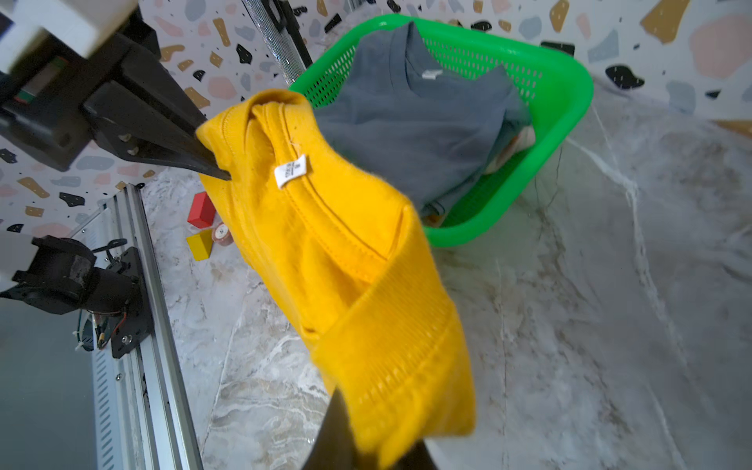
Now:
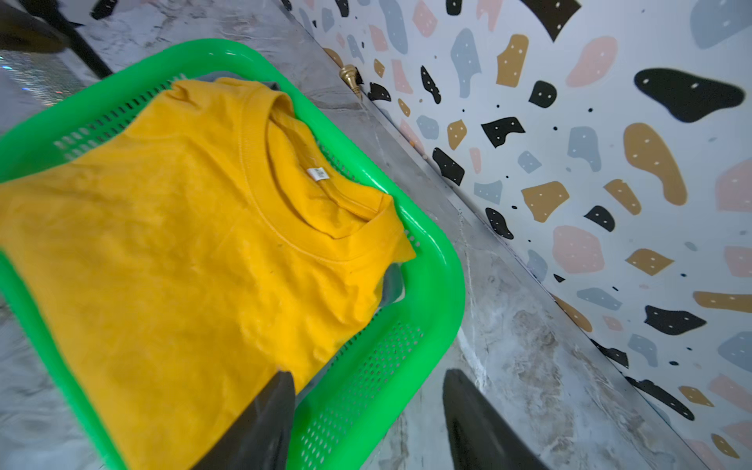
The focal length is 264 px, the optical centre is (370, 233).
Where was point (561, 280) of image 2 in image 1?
[715, 95]
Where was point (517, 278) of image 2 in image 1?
[657, 110]
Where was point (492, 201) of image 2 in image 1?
[611, 57]
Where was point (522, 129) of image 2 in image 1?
out of view
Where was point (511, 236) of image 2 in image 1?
[642, 82]
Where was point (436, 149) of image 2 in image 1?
[542, 43]
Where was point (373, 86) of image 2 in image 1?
[473, 26]
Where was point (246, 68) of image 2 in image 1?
[391, 28]
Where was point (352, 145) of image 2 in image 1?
[474, 33]
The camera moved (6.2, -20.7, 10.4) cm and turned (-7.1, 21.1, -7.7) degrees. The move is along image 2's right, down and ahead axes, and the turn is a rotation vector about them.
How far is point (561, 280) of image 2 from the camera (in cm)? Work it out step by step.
Match in image 1: (715, 95)
Lens distortion: small, but non-square pixels can throw off triangulation
Depth by eye ~ 32.5 cm
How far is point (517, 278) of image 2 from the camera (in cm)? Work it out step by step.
Match in image 1: (657, 110)
Lens distortion: small, but non-square pixels can throw off triangulation
Depth by eye ~ 33.3 cm
